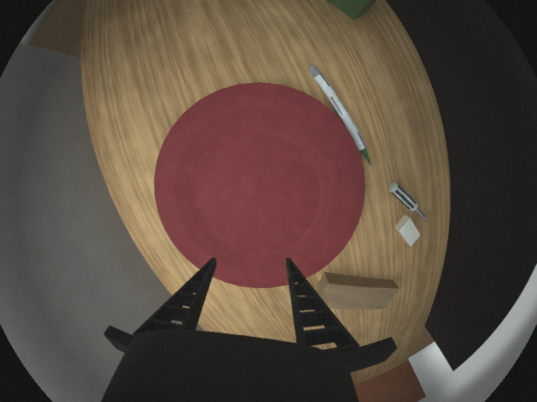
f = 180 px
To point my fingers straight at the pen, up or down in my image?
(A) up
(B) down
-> (A) up
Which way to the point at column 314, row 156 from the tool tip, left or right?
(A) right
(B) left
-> (A) right
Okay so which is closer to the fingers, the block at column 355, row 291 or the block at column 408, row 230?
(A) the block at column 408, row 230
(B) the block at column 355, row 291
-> (B) the block at column 355, row 291
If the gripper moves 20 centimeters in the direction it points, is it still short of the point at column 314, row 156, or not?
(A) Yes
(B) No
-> (B) No
